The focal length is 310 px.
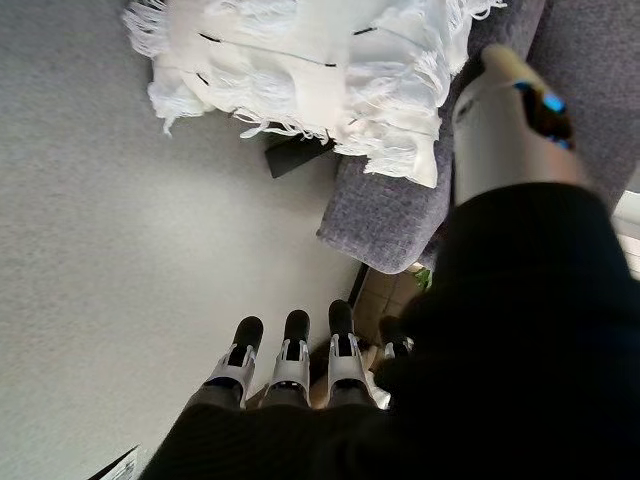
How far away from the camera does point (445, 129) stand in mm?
360

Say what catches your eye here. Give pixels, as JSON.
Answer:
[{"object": "cushion", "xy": [301, 70]}]

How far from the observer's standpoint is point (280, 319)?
2.838 ft
